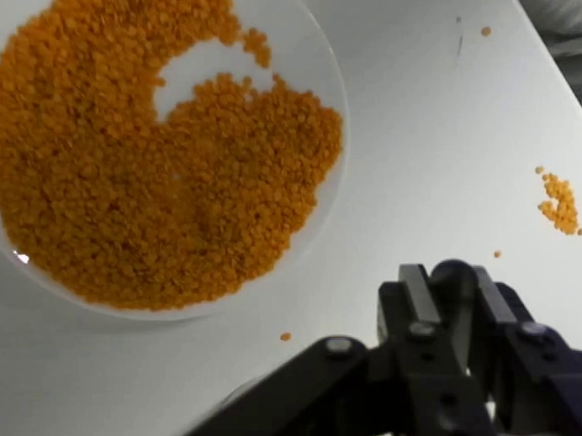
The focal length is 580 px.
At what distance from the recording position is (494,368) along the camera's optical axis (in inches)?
5.12

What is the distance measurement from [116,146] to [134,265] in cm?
6.1

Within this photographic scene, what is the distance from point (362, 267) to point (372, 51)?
124mm

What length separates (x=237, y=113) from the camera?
30.4cm

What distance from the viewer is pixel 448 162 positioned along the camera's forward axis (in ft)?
1.115

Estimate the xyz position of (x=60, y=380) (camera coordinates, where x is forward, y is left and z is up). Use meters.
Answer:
(0.314, 0.122, -0.087)

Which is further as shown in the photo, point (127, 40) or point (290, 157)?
point (290, 157)

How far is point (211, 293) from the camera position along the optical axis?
0.307m

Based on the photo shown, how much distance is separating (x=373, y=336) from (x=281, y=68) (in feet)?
0.542

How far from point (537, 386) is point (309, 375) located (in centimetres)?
4.2

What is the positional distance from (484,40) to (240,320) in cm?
21.5

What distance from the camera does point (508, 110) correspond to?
1.126 feet

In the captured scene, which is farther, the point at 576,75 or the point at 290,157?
the point at 576,75

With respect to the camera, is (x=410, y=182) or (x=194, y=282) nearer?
(x=194, y=282)

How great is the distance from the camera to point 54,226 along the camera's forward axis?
0.287 m

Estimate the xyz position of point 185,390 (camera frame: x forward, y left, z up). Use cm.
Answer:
(32.8, 5.9, -9.8)

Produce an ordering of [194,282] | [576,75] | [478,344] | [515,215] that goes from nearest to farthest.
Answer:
[478,344] → [194,282] → [515,215] → [576,75]

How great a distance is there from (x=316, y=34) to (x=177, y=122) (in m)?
0.086

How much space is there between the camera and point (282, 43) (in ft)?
0.998

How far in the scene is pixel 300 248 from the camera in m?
0.313

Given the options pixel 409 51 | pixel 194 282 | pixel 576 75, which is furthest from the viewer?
pixel 576 75

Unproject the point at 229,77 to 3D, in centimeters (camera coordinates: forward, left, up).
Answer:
(30.2, 3.1, 7.2)

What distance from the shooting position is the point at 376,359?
123 millimetres
